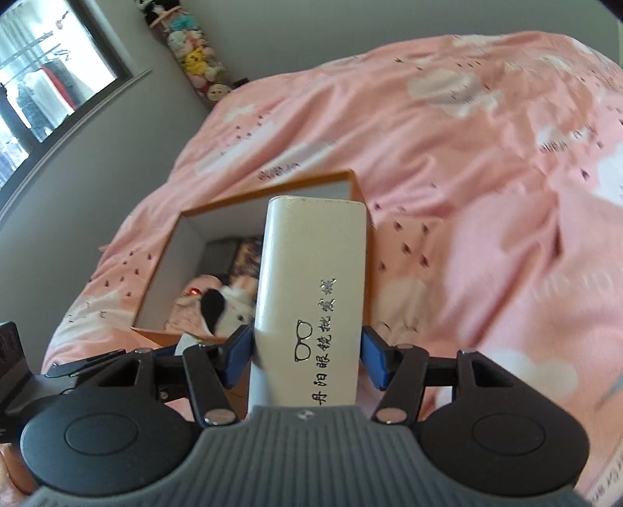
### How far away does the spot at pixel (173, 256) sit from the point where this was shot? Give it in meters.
0.427 meters.

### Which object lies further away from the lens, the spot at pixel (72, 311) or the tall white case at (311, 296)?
The spot at pixel (72, 311).

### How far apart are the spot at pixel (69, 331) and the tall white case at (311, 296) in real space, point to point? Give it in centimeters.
53.3 centimeters.

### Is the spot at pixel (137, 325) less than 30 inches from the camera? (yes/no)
Yes.

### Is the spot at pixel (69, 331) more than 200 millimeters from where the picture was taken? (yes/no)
Yes.

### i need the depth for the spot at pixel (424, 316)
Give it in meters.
0.292 meters.

